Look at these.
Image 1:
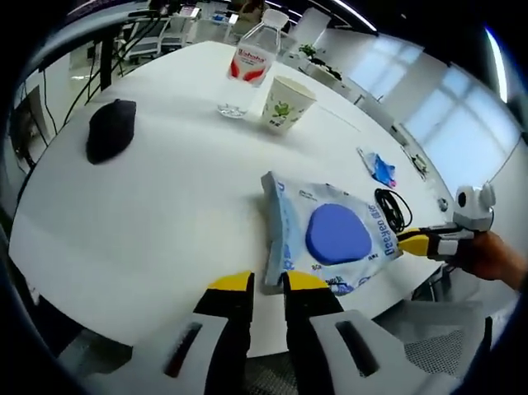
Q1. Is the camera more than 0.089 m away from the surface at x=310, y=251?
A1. yep

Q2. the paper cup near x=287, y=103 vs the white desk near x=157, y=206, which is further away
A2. paper cup

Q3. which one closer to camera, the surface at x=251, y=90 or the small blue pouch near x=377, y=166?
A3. surface at x=251, y=90

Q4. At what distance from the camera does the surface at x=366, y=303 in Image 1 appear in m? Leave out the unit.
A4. 0.157

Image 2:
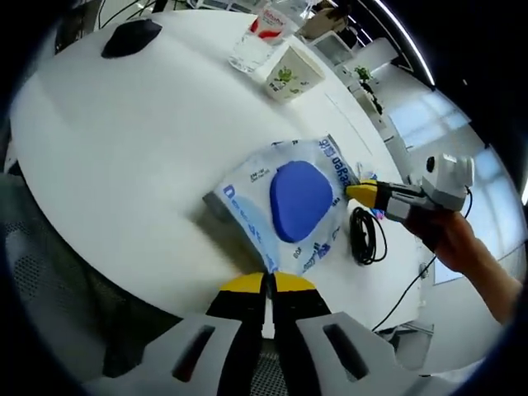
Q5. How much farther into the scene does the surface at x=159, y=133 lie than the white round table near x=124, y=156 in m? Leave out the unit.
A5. 0.023

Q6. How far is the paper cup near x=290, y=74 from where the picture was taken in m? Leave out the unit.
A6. 0.195

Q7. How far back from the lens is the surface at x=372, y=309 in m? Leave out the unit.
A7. 0.248

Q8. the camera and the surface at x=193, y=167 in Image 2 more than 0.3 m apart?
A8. nope

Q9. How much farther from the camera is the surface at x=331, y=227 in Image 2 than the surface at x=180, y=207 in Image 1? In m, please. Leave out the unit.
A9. 0.068

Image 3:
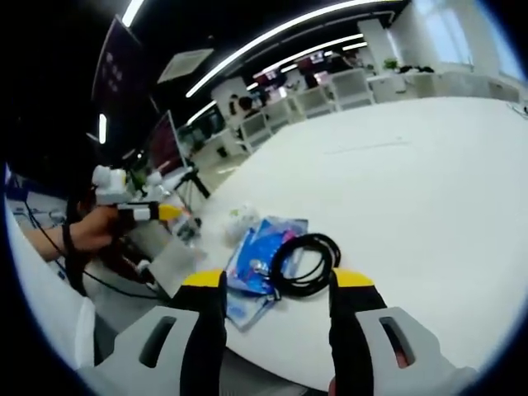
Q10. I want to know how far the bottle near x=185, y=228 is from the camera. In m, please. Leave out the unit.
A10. 0.315

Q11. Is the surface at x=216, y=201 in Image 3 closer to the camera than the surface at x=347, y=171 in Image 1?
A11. nope

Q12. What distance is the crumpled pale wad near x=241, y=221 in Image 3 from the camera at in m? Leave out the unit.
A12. 0.367

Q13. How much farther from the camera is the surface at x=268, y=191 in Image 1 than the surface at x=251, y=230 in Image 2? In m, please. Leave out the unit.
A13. 0.036

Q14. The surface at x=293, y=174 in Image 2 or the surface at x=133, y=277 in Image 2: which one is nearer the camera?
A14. surface at x=133, y=277 in Image 2

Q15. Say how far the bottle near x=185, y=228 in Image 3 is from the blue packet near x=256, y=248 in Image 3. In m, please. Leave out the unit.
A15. 0.149

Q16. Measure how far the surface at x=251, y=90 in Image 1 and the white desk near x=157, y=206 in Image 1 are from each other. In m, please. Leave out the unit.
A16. 0.191

